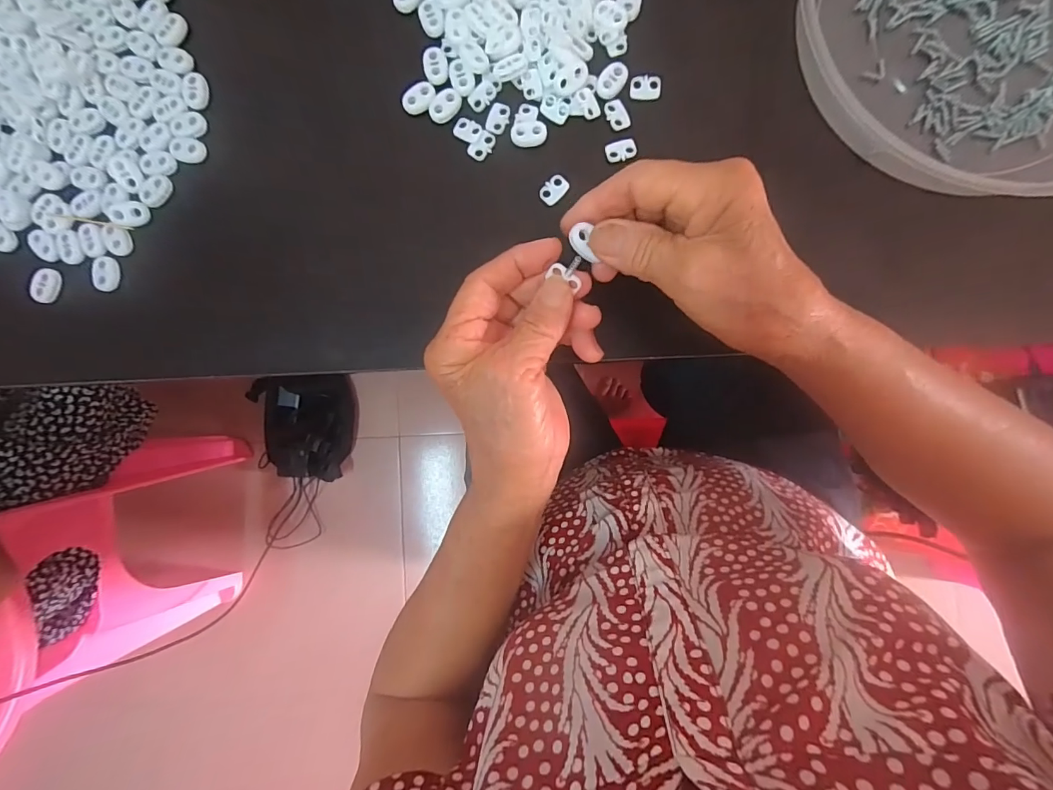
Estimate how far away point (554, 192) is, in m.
0.29
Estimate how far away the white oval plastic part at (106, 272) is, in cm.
29.6
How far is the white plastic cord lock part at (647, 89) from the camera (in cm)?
28.6
